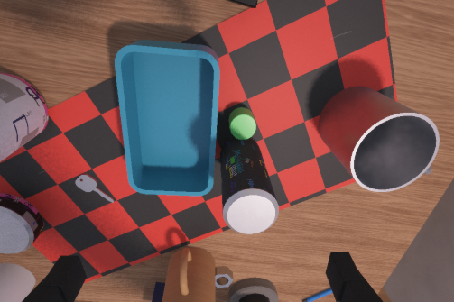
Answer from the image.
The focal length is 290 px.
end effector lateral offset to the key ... 0.175 m to the left.
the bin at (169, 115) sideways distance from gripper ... 0.060 m to the left.
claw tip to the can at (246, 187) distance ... 0.136 m.
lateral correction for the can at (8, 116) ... Left.
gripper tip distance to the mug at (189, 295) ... 0.283 m.
